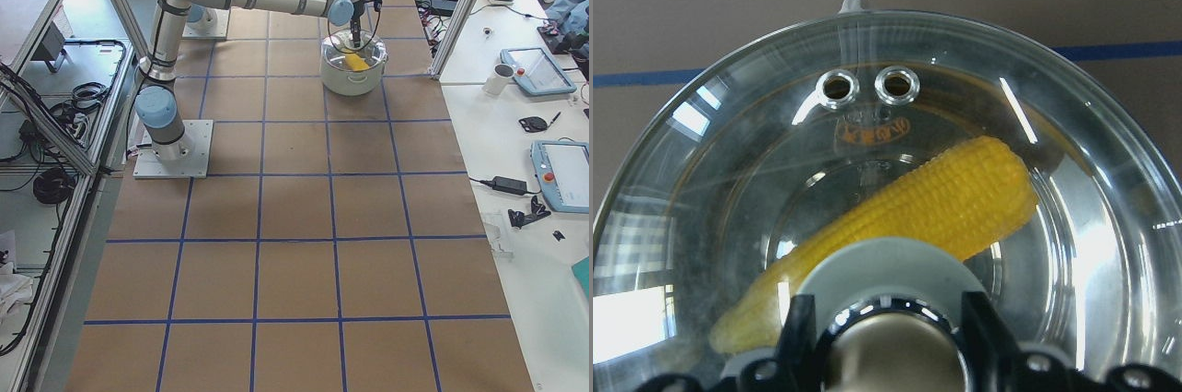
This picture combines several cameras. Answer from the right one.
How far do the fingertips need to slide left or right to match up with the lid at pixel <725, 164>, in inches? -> Approximately 2.8in to the left.
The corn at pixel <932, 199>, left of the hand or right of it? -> The corn at pixel <932, 199>? right.
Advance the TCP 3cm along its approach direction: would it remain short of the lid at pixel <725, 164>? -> Yes.
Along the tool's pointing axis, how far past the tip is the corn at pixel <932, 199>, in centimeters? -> The corn at pixel <932, 199> is 7.0cm ahead.
